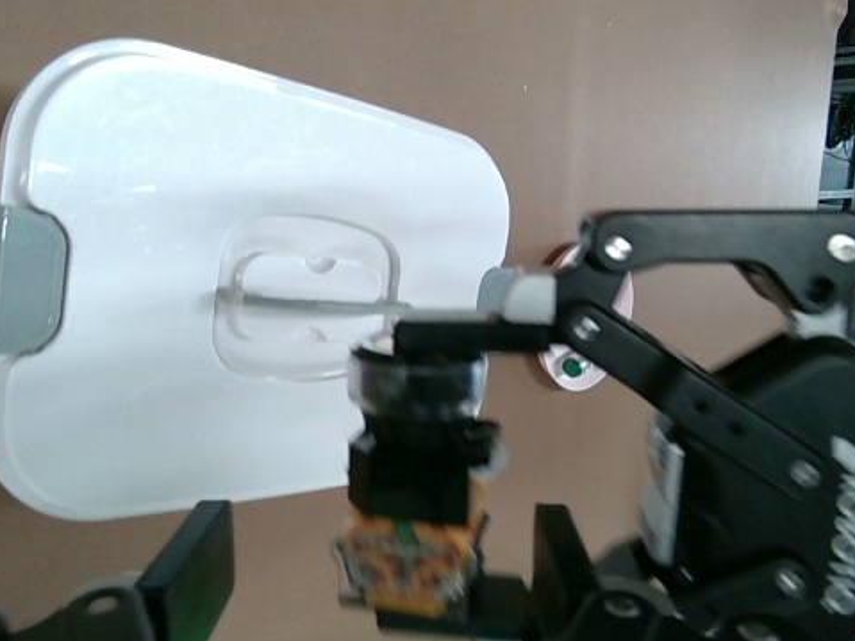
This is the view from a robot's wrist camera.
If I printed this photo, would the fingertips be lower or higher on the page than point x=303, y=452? lower
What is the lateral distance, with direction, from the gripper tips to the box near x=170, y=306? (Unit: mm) 118 to the left
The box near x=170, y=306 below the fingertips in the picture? no
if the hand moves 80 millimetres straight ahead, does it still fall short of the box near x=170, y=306 yes
